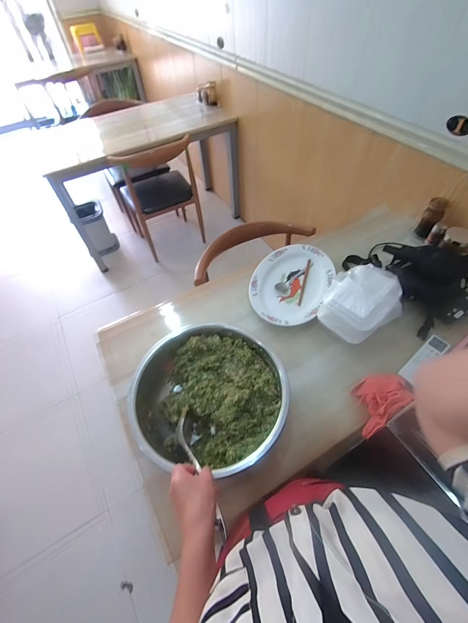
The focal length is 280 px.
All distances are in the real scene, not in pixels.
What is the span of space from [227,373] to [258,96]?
1.694 meters

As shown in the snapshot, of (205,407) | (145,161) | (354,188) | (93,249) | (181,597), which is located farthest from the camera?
(93,249)

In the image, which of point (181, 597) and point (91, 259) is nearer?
point (181, 597)

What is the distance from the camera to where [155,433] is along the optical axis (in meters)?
0.651

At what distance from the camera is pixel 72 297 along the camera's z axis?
1.999m

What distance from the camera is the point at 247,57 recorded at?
1544 mm

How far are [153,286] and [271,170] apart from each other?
1142 millimetres

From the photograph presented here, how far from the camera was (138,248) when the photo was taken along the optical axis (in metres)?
2.221

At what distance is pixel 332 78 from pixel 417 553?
157.2 centimetres

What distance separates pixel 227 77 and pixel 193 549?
2311 millimetres

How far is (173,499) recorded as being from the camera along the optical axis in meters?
0.442

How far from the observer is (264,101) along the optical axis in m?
1.618

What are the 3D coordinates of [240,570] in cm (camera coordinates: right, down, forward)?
(0.6, 27.1, 29.7)

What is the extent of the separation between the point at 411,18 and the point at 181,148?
51.32 inches

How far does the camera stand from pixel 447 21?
0.825 meters

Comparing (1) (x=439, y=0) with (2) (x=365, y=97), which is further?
(2) (x=365, y=97)

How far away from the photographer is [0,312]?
1.995 metres

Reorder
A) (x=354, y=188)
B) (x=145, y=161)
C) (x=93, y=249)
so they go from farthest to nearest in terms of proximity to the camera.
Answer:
(x=93, y=249) → (x=145, y=161) → (x=354, y=188)

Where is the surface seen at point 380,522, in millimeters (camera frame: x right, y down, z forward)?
(136, 196, 263)

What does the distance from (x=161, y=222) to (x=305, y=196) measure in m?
1.441

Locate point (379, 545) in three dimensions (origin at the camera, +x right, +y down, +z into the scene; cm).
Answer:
(12.4, 20.0, 24.3)

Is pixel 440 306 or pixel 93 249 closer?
pixel 440 306

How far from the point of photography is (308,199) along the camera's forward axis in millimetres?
1694
